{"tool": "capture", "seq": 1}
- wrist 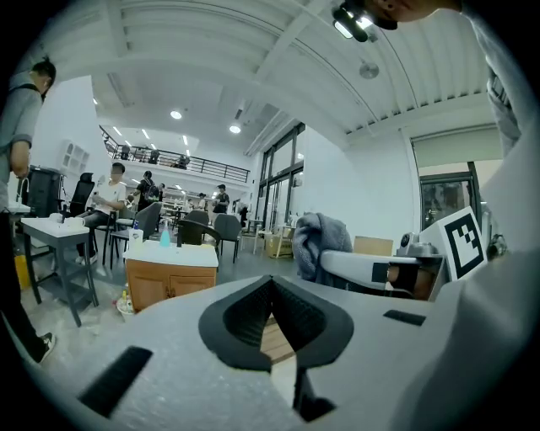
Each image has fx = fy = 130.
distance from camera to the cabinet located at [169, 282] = 0.61 m
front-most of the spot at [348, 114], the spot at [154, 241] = the spot at [154, 241]
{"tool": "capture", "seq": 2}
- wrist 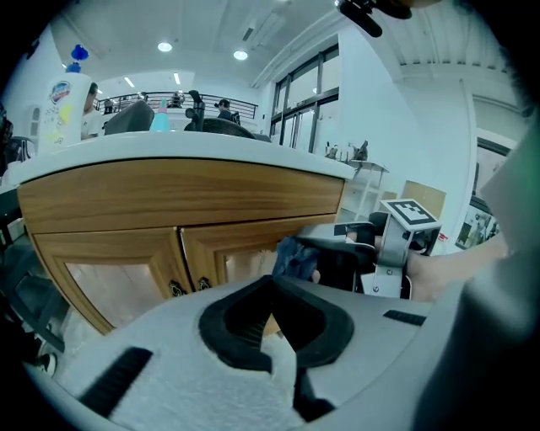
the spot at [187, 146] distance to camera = 0.10 m
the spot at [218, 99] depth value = 4.24 m
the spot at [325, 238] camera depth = 0.15 m
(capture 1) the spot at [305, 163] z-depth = 3.40 m
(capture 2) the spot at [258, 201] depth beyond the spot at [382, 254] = 0.06 m
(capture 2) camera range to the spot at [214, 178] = 0.12 m
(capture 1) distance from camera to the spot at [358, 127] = 1.84 m
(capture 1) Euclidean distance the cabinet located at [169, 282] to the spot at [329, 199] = 2.83 m
